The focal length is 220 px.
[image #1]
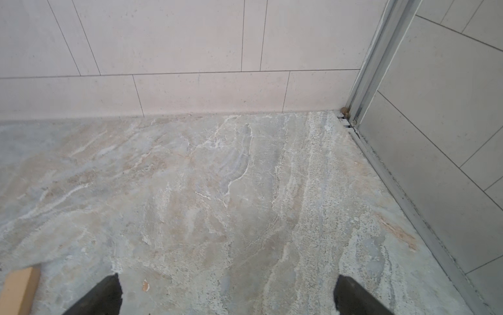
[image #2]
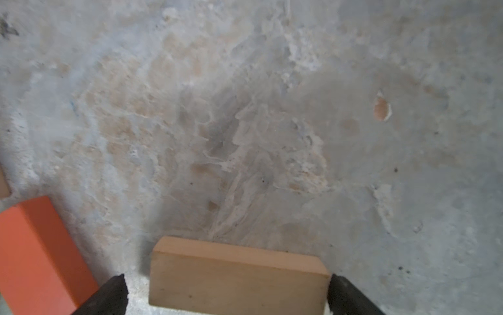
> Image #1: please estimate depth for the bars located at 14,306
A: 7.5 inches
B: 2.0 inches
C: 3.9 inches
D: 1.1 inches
A
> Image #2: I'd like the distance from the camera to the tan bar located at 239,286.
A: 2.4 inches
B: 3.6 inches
B
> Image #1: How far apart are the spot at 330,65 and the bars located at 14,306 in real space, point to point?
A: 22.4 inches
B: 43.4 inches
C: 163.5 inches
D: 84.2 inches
A
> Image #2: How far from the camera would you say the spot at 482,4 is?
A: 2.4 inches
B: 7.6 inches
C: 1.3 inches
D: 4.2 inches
D
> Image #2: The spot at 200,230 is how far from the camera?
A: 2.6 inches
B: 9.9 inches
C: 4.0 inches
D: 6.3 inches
C
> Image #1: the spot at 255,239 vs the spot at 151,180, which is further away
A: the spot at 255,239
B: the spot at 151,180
B
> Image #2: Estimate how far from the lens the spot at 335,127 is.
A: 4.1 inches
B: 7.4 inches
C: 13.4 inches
A
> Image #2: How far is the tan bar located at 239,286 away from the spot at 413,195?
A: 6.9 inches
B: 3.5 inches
B
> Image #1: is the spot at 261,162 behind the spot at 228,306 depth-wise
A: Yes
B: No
A
